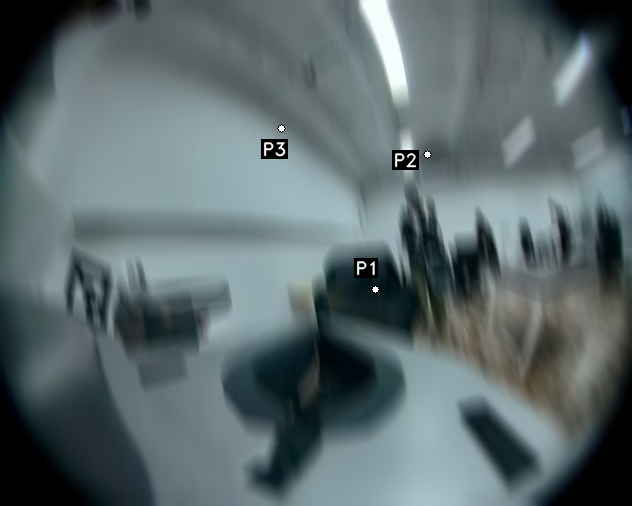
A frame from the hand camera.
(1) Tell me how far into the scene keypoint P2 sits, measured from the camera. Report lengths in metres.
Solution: Approximately 2.88 m.
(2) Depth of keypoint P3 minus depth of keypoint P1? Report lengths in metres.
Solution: Approximately 0.93 m.
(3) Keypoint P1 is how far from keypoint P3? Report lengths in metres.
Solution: Approximately 2.11 m.
